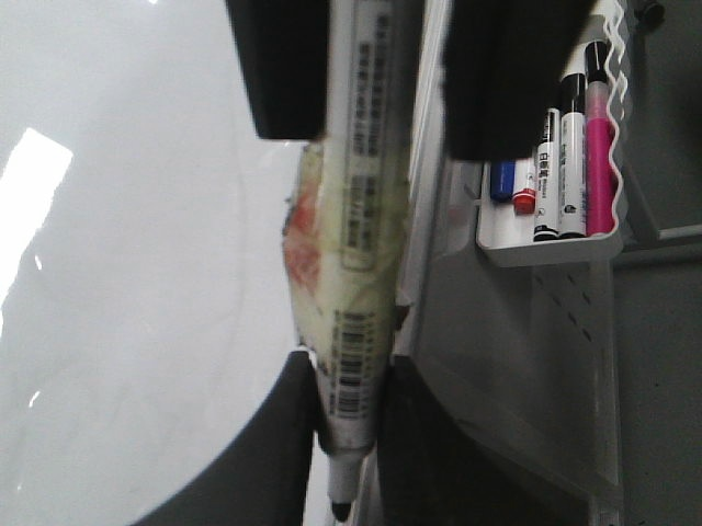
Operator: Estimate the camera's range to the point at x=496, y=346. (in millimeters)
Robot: The depth is 378 millimeters.
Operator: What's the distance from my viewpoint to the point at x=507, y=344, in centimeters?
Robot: That's 39.3 centimeters.
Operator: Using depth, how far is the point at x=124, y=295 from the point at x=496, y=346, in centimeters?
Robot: Around 27.5 centimeters.
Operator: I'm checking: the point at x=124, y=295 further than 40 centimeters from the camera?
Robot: No.
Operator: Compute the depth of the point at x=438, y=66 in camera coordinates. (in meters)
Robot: 0.252 meters, roughly.
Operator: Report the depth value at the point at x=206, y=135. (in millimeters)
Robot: Around 206 millimeters.
